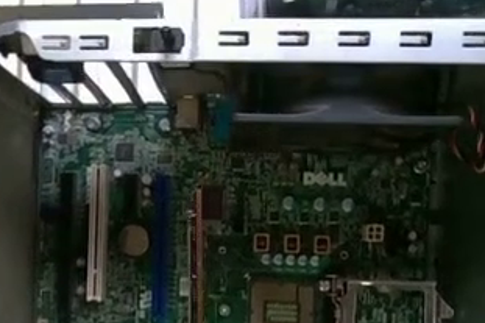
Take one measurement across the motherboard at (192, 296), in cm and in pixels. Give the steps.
Real size ~ 24.7 cm
Edges: (38, 289), (445, 308)
Size in pixels = sqrt((445 - 38)**2 + (308 - 289)**2) = 407 px
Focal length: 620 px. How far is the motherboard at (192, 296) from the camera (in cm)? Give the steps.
Distance from the camera = focal length * real size / size in pixels = 620 * 24.7 / 407 = 37.6 cm
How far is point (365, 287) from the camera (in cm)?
37.4
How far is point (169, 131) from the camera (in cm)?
39.1
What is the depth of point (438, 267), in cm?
37.0
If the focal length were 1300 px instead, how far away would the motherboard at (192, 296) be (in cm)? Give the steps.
Distance from the camera = focal length * real size / size in pixels = 1300 * 24.7 / 407 = 78.9 cm
